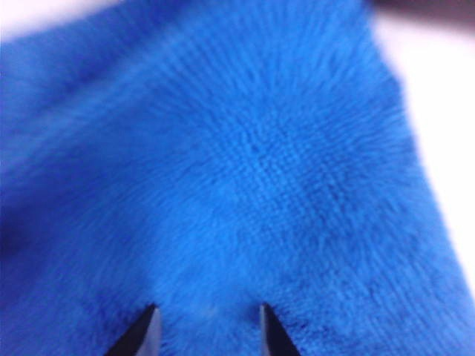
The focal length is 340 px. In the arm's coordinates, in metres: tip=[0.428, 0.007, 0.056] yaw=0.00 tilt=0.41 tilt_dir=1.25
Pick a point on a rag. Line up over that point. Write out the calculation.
Rag: pixel (245, 164)
Going straight down, the gripper lands at: (208, 272)
Offset right in the picture ≈ 0.013 m
Offset up in the picture ≈ 0.038 m
Picture right, in the arm's axes = (cos(yaw), sin(yaw)) = (cos(0.00), sin(0.00)) = (1.000, 0.000)
Picture up, in the arm's axes = (-sin(yaw), cos(yaw)) = (0.000, 1.000)
Move = offset right * picture right + offset up * picture up = 0.013 * (1.000, 0.000) + 0.038 * (0.000, 1.000) = (0.013, 0.038) m
Goal = tip + move = (0.428, 0.007) + (0.013, 0.038) = (0.441, 0.045) m
Length of the move = sqrt(0.013^2 + 0.038^2) = 0.040 m
Lined up to begin with (within 0.02 m)? 0.040 >= 0.02, so no
